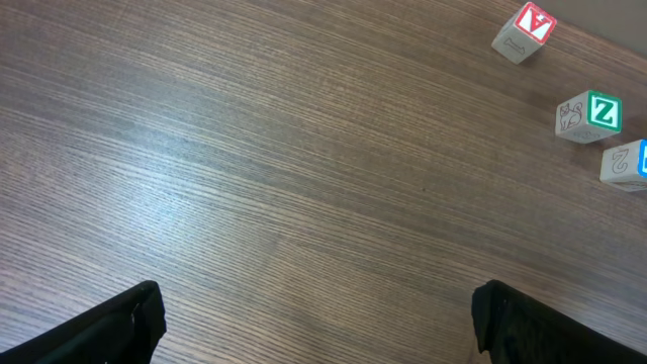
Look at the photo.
Operator: What advance is still needed to bring the fingertips level with the blue-faced cube near (623, 172) (centimeters)? Say it as you would aloud.
Robot: Seventeen centimetres.
Operator: Test item: indicate whether the blue-faced cube near (623, 172) is located left or right of the gripper.
Robot: Right.
